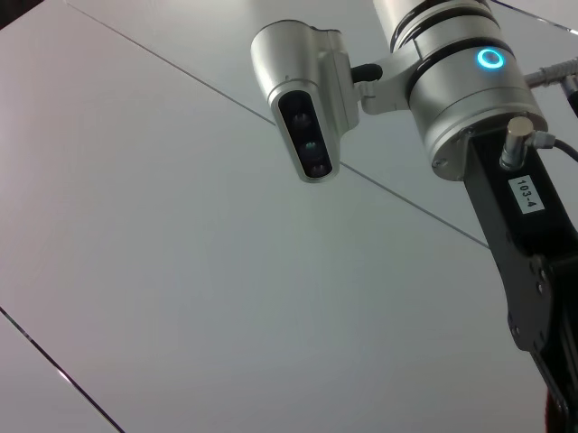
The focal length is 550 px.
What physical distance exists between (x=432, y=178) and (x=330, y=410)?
30.1cm

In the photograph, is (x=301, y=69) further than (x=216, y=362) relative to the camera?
No

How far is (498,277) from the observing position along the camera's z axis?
1.887ft

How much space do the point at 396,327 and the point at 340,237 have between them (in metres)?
0.121

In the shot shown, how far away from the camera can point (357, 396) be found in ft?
1.693

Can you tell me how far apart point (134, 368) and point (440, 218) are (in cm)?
36.6

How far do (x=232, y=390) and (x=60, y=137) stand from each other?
436mm

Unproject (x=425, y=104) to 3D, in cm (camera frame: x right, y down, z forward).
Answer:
(9.0, -7.3, 34.9)

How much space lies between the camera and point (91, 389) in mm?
543

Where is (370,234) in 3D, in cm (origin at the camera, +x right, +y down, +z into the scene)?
(9.9, 1.8, 61.9)

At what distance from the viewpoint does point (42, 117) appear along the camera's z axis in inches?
30.69

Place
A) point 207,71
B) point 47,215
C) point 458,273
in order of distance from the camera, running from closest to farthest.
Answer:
point 458,273
point 47,215
point 207,71

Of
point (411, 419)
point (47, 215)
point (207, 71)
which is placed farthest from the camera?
point (207, 71)

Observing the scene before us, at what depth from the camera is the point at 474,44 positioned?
0.342 metres

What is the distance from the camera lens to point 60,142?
29.47 inches

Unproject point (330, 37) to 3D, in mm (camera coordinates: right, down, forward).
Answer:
(30, -114, 348)

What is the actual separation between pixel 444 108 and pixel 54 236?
0.495m

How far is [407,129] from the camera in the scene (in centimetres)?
70.6

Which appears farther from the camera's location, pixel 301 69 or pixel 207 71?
pixel 207 71

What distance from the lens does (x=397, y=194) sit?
0.650 meters

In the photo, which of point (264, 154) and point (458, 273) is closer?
point (458, 273)

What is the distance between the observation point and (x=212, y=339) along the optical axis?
0.562m

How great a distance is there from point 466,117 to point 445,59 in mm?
46
